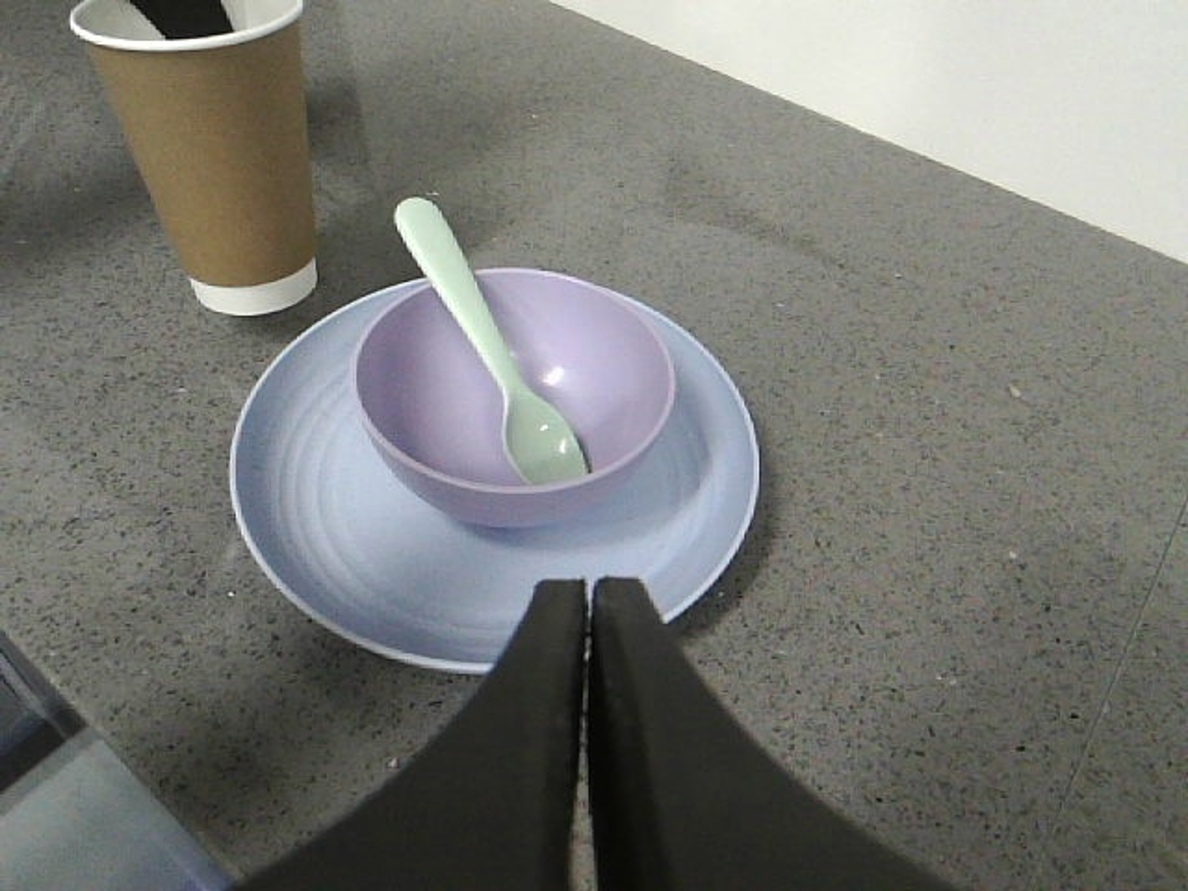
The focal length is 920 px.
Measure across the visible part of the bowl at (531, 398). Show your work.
Actual span: about 12.4 cm
Opposite edges: (357, 398), (672, 398)
Span in pixels = 672 - 357 = 315 px
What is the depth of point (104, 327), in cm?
45.3
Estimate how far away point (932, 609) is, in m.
0.376
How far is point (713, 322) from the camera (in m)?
0.496
